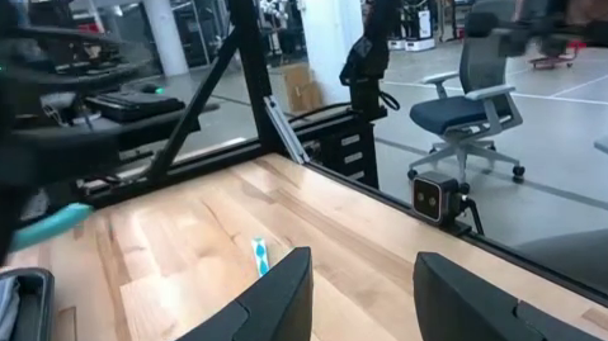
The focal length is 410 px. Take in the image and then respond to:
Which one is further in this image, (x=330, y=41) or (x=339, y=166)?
(x=330, y=41)

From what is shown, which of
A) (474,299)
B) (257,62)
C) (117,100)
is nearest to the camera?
(474,299)

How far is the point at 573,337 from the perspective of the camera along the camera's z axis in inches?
2.28

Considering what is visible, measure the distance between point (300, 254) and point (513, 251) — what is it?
1.130ft

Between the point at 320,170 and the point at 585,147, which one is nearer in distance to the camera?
the point at 320,170

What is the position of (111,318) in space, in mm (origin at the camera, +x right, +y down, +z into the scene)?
(-183, 142, 392)

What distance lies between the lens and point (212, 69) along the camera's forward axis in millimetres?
742

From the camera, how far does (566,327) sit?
61mm

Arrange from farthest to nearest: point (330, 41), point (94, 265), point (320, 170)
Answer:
1. point (330, 41)
2. point (320, 170)
3. point (94, 265)

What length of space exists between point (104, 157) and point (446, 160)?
8.826 ft

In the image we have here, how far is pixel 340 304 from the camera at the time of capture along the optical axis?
35.3 centimetres

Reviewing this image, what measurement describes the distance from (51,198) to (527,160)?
8.782 ft

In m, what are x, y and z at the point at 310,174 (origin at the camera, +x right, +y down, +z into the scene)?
(0.012, 0.007, 0.660)

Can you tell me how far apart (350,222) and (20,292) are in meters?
0.375

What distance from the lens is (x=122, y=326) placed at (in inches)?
14.92

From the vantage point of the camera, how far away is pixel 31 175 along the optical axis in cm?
23.4

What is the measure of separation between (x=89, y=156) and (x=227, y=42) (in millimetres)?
527

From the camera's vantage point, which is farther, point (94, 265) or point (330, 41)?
point (330, 41)

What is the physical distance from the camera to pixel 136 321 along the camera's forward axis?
0.381m

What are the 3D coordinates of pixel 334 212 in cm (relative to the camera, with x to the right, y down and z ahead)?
(4.0, 5.4, 52.1)

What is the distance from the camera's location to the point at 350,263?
41.0 centimetres

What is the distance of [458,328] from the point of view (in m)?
0.075

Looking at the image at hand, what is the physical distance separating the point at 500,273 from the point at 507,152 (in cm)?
272.7
